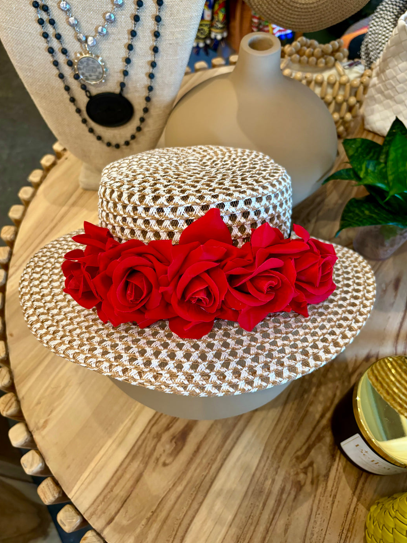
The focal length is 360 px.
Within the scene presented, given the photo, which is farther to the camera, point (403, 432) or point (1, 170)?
point (1, 170)

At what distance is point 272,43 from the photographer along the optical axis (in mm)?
476

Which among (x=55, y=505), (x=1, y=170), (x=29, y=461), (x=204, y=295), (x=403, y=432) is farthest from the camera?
(x=1, y=170)

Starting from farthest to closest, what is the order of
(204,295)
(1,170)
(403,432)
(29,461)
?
(1,170) > (29,461) > (403,432) > (204,295)

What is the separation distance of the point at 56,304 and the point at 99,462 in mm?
205

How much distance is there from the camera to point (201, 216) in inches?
12.7

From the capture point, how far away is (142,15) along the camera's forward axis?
47cm

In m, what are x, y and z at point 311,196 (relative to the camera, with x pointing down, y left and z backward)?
(-0.13, -0.19, -0.65)

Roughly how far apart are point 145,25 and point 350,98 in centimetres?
37

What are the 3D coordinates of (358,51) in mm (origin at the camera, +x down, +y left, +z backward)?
(-501, -352, -819)

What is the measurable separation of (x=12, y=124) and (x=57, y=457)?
1432 mm

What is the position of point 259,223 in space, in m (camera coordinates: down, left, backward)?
(-0.05, -0.05, -0.34)

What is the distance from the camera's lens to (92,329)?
0.34 metres

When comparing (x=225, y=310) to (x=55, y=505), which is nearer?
(x=225, y=310)

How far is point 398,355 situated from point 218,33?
1184mm

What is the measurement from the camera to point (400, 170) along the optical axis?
0.44 metres

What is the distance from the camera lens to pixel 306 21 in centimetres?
48

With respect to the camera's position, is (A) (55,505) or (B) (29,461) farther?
(A) (55,505)

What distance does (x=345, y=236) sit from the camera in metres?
0.61

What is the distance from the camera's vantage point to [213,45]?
1.28 meters

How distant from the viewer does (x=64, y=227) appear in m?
0.63

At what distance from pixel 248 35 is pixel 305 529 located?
1.99 ft

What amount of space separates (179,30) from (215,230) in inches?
13.7
